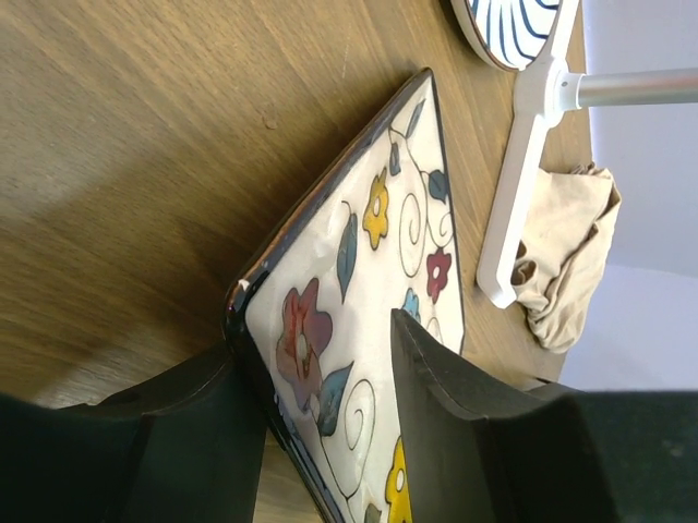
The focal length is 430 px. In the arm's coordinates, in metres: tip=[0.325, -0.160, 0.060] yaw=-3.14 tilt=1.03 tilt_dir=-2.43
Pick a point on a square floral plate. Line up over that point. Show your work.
Square floral plate: pixel (364, 250)
Spot straight below the gripper: (330, 319)
Gap right in the image ~ 0.034 m
Gap up in the image ~ 0.017 m
Image right, in the arm's axes = (cos(yaw), sin(yaw)) = (cos(-3.14), sin(-3.14)) = (-1.000, -0.002)
Image up, in the arm's axes = (-sin(yaw), cos(yaw)) = (0.002, -1.000)
Move = gap right * image right + gap up * image up = 0.034 * (-1.000, -0.002) + 0.017 * (0.002, -1.000) = (-0.034, -0.017) m
Goal = tip + move = (0.325, -0.160) + (-0.034, -0.017) = (0.291, -0.177) m
Length of the move = sqrt((-0.034)**2 + (-0.017)**2) = 0.038 m
Lined up before moving (within 0.02 m)? 0.038 >= 0.02, so no
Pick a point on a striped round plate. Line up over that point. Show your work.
Striped round plate: pixel (507, 32)
Spot straight below the gripper: (330, 319)
Gap right in the image ~ 0.226 m
Gap up in the image ~ 0.137 m
Image right, in the arm's axes = (cos(yaw), sin(yaw)) = (cos(-3.14), sin(-3.14)) = (-1.000, -0.002)
Image up, in the arm's axes = (-sin(yaw), cos(yaw)) = (0.002, -1.000)
Move = gap right * image right + gap up * image up = 0.226 * (-1.000, -0.002) + 0.137 * (0.002, -1.000) = (-0.226, -0.137) m
Goal = tip + move = (0.325, -0.160) + (-0.226, -0.137) = (0.099, -0.297) m
Length of the move = sqrt((-0.226)**2 + (-0.137)**2) = 0.264 m
Lined up before moving (within 0.02 m)? 0.264 >= 0.02, so no
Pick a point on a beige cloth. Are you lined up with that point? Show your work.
Beige cloth: pixel (570, 222)
Spot straight below the gripper: (330, 319)
Gap right in the image ~ 0.409 m
Gap up in the image ~ -0.024 m, after correcting for the viewing angle (in raw pixels, the point is above the landing spot)
Image right, in the arm's axes = (cos(yaw), sin(yaw)) = (cos(-3.14), sin(-3.14)) = (-1.000, -0.002)
Image up, in the arm's axes = (-sin(yaw), cos(yaw)) = (0.002, -1.000)
Move = gap right * image right + gap up * image up = 0.409 * (-1.000, -0.002) + (-0.024) * (0.002, -1.000) = (-0.409, 0.023) m
Goal = tip + move = (0.325, -0.160) + (-0.409, 0.023) = (-0.084, -0.137) m
Length of the move = sqrt((-0.409)**2 + 0.023**2) = 0.410 m
Lined up (within 0.02 m)? 0.410 >= 0.02, so no
